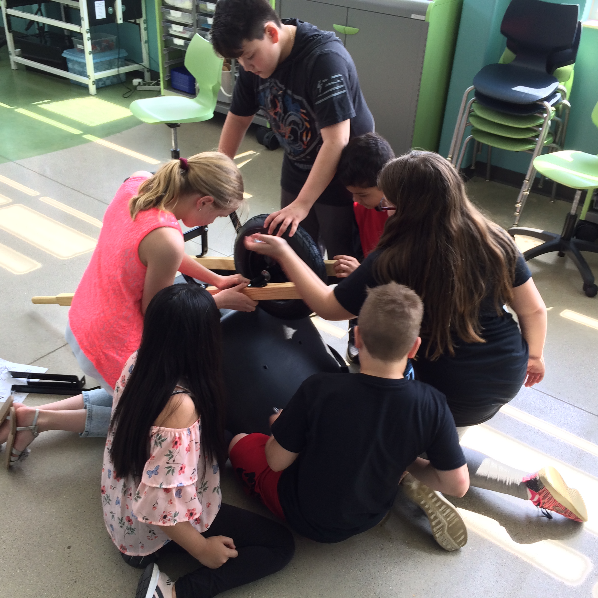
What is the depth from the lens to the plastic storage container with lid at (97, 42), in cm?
534.0
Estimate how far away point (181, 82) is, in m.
4.78
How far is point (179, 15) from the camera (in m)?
4.52
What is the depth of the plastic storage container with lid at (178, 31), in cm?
451.6
